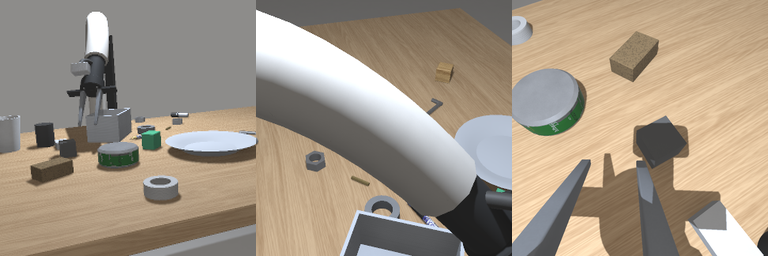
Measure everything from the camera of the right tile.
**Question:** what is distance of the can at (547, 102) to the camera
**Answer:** 17.8 cm

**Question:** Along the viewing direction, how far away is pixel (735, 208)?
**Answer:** 17.1 cm

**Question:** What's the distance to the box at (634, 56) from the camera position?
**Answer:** 22.4 cm

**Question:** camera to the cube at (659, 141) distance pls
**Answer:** 16.1 cm

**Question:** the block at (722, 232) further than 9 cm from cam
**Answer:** yes

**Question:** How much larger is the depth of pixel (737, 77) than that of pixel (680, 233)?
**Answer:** 8.7 cm

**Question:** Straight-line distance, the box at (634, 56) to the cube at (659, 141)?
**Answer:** 13.1 cm

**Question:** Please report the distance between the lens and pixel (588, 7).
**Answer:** 31.9 cm

